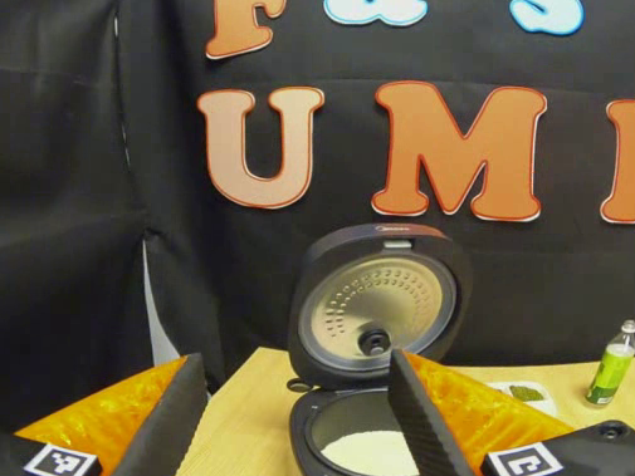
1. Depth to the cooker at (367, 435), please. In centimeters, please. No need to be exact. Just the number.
52
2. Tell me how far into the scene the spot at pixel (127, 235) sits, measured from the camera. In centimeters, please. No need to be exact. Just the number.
100
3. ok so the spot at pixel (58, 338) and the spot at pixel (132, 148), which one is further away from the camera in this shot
spot at pixel (132, 148)
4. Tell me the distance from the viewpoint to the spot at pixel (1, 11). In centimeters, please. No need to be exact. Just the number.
51
